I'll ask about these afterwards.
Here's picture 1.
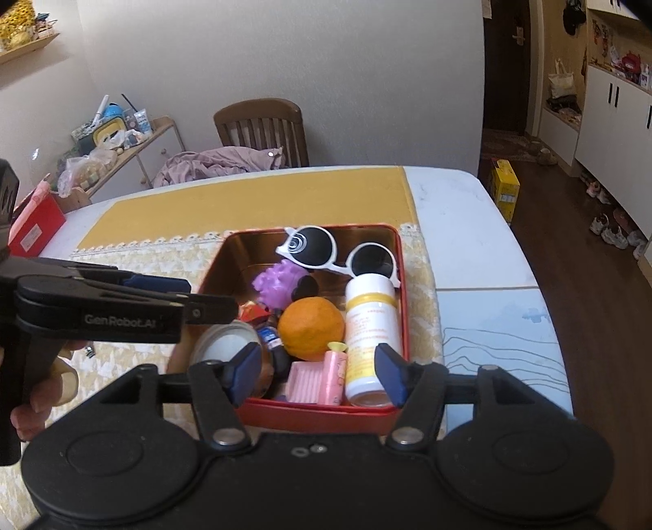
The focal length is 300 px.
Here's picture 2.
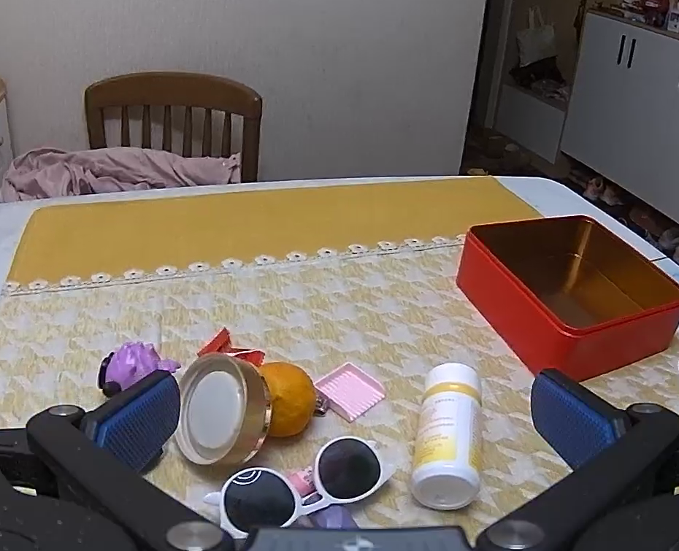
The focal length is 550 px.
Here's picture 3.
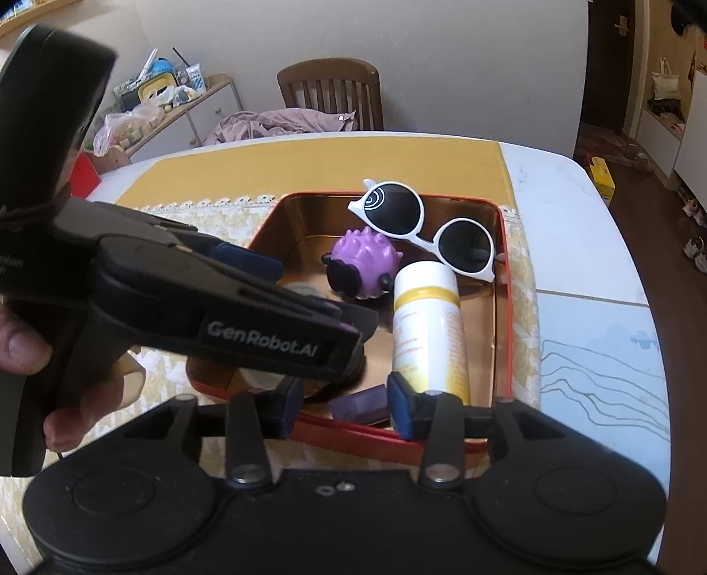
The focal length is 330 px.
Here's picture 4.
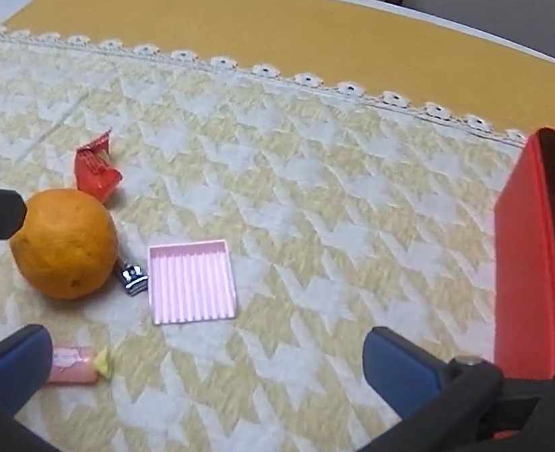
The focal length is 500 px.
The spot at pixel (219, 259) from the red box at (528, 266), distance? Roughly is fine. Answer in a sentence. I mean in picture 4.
Between the spot at pixel (219, 259) and the red box at (528, 266), the distance is 163mm.
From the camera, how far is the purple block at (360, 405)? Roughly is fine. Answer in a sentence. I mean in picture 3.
Judging by eye, the purple block at (360, 405) is 190mm from the camera.
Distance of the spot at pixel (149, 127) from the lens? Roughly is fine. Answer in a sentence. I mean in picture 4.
The depth at the spot at pixel (149, 127) is 337mm.
